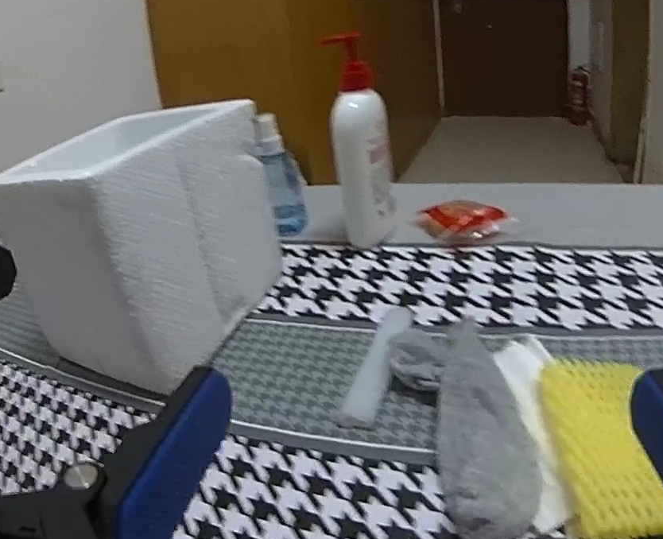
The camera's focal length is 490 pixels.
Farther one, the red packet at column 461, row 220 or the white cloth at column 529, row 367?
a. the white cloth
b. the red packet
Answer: b. the red packet
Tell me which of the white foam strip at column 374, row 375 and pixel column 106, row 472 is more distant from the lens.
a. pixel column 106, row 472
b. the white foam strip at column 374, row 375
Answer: b. the white foam strip at column 374, row 375
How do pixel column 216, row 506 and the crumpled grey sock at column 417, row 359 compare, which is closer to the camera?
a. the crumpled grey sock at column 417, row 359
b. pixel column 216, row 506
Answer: b. pixel column 216, row 506
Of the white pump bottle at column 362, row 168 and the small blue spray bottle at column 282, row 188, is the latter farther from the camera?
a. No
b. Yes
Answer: b. Yes
